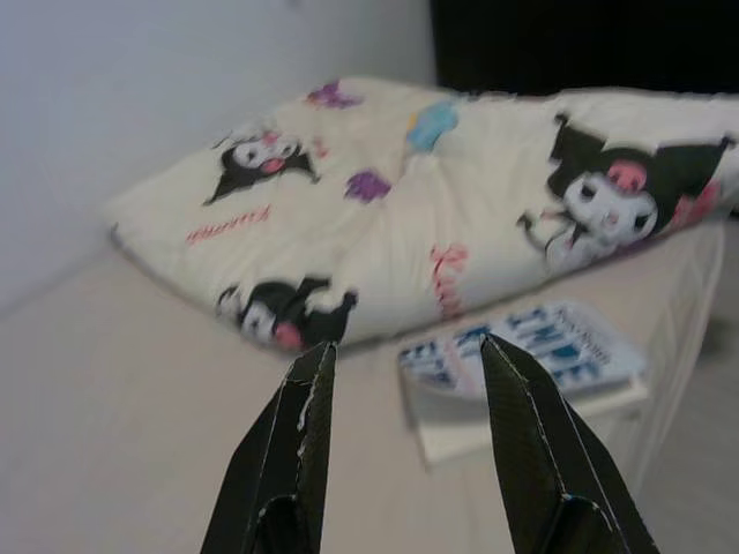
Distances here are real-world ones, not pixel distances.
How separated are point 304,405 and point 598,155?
56.2 cm

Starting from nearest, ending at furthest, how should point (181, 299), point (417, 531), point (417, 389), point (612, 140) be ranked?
1. point (417, 531)
2. point (417, 389)
3. point (612, 140)
4. point (181, 299)

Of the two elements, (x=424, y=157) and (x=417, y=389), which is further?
(x=424, y=157)

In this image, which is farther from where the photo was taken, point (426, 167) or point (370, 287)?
point (426, 167)

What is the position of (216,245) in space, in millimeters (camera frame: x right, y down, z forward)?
(-227, -45, 682)

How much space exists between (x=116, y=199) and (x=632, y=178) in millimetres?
775

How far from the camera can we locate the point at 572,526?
69 millimetres

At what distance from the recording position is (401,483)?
40.1 centimetres

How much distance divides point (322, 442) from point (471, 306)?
1.439 feet

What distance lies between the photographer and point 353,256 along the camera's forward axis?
51.1cm

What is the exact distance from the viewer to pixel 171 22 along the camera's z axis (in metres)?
0.800

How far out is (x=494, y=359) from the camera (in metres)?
0.108

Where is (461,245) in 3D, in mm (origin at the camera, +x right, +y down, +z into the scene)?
(94, -33, 506)

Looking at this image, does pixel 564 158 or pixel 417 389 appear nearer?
pixel 417 389

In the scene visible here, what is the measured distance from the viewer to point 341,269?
1.673 ft

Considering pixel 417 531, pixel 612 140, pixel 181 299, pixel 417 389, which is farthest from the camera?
pixel 181 299

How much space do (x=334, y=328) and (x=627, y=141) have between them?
0.399 m

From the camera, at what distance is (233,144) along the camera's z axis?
863 mm

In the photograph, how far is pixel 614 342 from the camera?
42.3 cm

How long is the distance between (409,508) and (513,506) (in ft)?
1.082

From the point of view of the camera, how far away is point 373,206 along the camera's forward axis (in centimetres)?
64.6

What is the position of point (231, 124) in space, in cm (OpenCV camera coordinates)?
(-27.8, -29.8, 92.2)

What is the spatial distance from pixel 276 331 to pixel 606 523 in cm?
48.3
